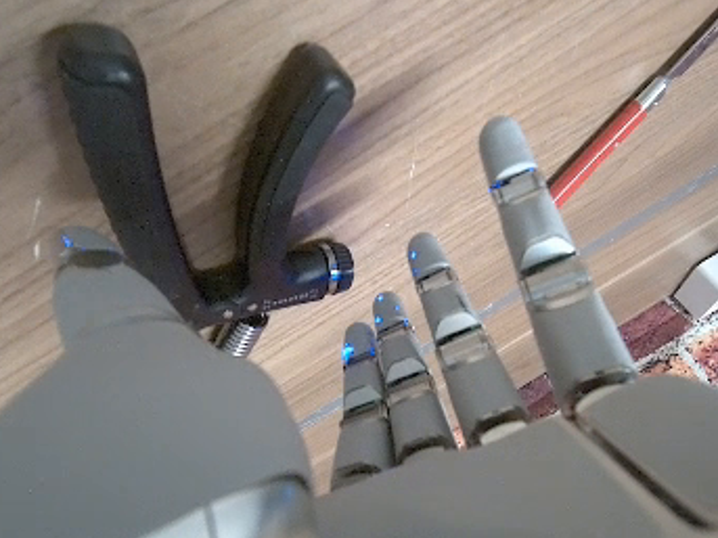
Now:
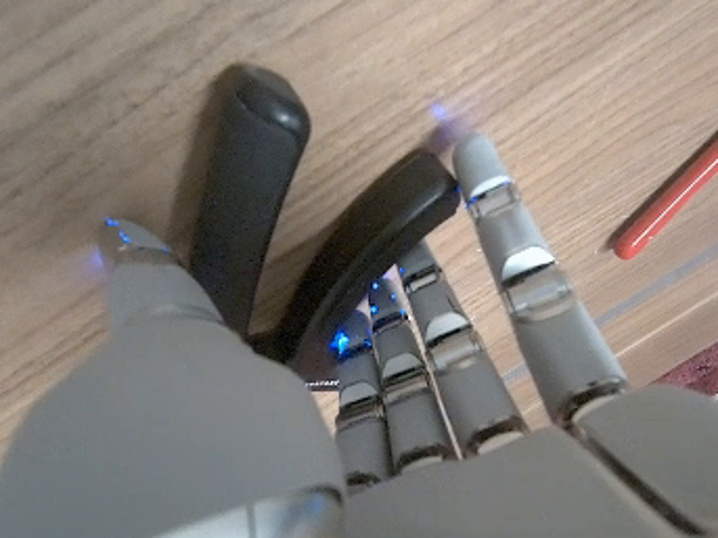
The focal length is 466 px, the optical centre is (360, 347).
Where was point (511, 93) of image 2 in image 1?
[400, 84]
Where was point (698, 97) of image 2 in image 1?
[580, 93]
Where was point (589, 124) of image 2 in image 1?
[478, 114]
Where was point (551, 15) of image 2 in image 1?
[429, 17]
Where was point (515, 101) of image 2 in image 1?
[405, 92]
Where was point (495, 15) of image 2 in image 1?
[376, 15]
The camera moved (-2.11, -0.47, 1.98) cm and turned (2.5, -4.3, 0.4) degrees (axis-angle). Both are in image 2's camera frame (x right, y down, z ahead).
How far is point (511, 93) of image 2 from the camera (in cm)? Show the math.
Same point in image 1: (400, 84)
Lens distortion: small, but non-square pixels can throw off triangulation
Estimated depth ≈ 14.4 cm
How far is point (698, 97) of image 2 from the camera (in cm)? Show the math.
Same point in image 1: (580, 93)
Lens distortion: small, but non-square pixels can throw off triangulation
Estimated depth ≈ 18.5 cm
